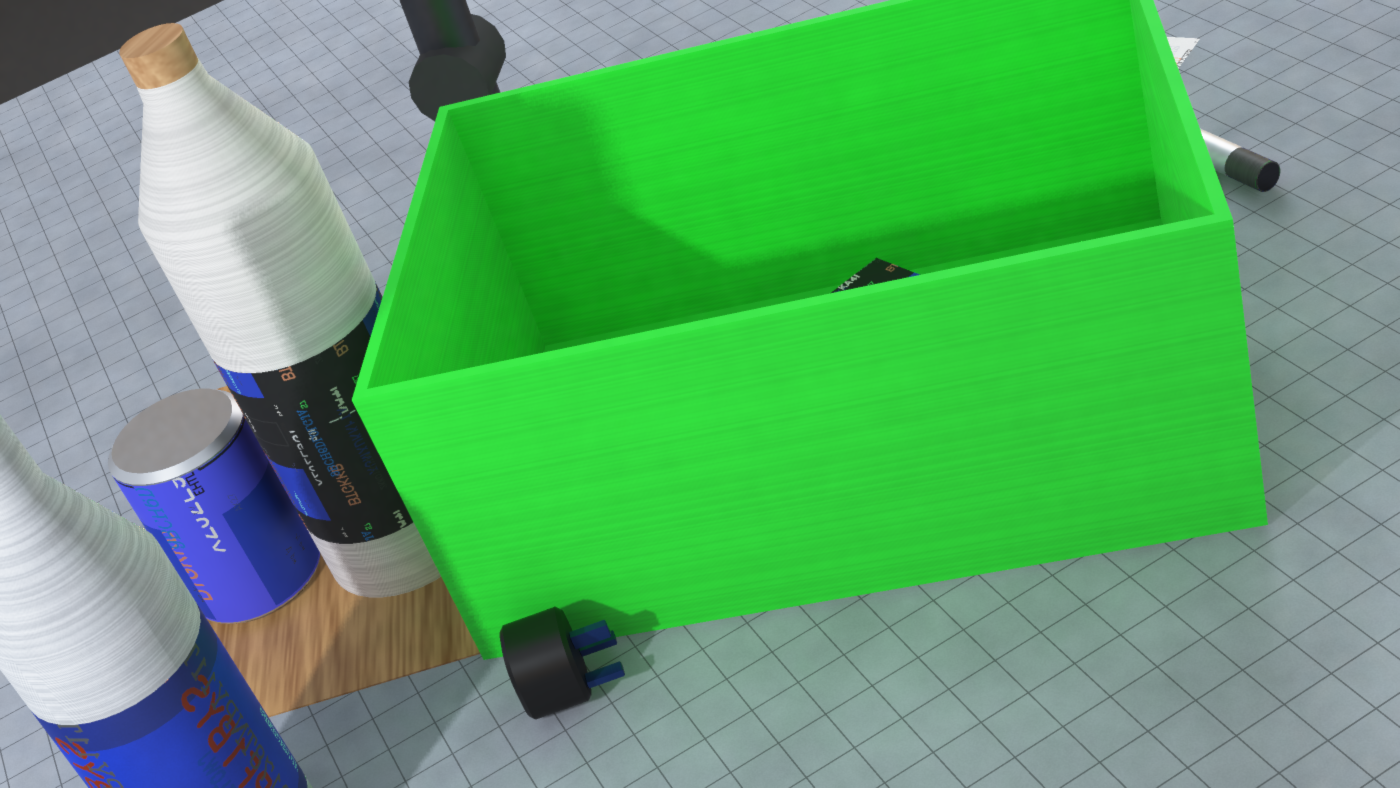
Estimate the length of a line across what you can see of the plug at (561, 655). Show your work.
True size ≈ 4.5 cm
Opposite edges: (546, 610), (578, 703)
Apparent size = √((578 − 546)² + (703 − 610)²) = 98 px
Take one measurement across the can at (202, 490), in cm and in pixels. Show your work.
True size ≈ 12.7 cm
Opposite edges: (154, 403), (271, 613)
Apparent size = √((271 − 154)² + (613 − 403)²) = 240 px
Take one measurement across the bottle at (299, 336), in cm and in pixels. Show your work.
True size ≈ 31.6 cm
Opposite edges: (147, 30), (424, 585)
Apparent size = √((424 − 147)² + (585 − 30)²) = 620 px
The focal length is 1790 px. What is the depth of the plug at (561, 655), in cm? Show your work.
Distance from the camera = focal length × true size / apparent size = 1790 × 4.5 / 98 = 82.2 cm
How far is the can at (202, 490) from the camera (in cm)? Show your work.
Distance from the camera = focal length × true size / apparent size = 1790 × 12.7 / 240 = 94.7 cm
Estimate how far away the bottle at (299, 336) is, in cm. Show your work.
Distance from the camera = focal length × true size / apparent size = 1790 × 31.6 / 620 = 91.2 cm
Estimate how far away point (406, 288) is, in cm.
86.7
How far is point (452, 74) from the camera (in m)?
1.181
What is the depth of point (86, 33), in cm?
364.2
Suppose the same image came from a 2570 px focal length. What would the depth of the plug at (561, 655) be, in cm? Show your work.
Distance from the camera = focal length × true size / apparent size = 2570 × 4.5 / 98 = 118.0 cm
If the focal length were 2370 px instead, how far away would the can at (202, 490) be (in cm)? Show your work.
Distance from the camera = focal length × true size / apparent size = 2370 × 12.7 / 240 = 125.4 cm
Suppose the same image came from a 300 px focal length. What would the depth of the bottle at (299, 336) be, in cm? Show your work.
Distance from the camera = focal length × true size / apparent size = 300 × 31.6 / 620 = 15.3 cm
